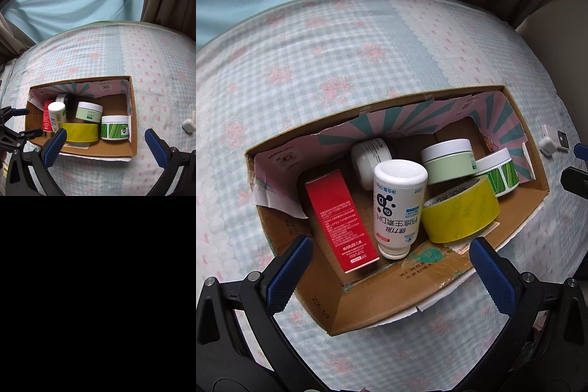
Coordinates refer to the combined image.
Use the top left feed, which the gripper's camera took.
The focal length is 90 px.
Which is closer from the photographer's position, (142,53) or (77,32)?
(142,53)

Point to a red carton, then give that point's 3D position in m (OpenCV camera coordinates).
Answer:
(46, 119), at (-0.170, 0.067, 0.266)

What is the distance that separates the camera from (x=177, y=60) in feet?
0.875

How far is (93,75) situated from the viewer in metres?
0.322

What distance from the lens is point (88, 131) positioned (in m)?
0.193

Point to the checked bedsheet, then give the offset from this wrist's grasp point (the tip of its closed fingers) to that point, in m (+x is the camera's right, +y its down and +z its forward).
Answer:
(105, 52), offset (0.016, -0.228, 0.219)

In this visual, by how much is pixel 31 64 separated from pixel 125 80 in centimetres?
60.4

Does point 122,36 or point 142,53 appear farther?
point 122,36

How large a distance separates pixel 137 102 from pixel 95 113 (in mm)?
134

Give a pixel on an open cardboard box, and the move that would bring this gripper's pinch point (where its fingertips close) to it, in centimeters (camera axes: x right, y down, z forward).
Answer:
[133, 120], offset (5.6, 0.0, 3.7)

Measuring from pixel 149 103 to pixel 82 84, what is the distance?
20.5cm

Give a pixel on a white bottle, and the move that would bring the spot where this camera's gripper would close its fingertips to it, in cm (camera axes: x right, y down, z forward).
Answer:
(57, 115), offset (-11.6, 0.0, 9.1)

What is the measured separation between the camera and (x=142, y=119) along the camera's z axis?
24.7cm

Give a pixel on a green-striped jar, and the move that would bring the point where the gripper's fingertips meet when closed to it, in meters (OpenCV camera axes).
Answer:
(115,127), offset (0.026, 0.021, 0.066)

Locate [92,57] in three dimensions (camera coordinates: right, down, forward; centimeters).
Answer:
(-2.5, -16.3, 35.0)

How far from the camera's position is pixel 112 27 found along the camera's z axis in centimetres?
39.3

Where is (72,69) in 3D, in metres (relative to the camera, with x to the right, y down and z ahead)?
(-0.105, -0.114, 0.354)

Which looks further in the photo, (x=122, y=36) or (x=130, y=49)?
(x=122, y=36)

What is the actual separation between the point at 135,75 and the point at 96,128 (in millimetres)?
213

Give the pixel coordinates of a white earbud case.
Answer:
(188, 125)

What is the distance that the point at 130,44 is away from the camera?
1.102 feet

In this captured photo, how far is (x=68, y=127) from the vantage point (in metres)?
0.196
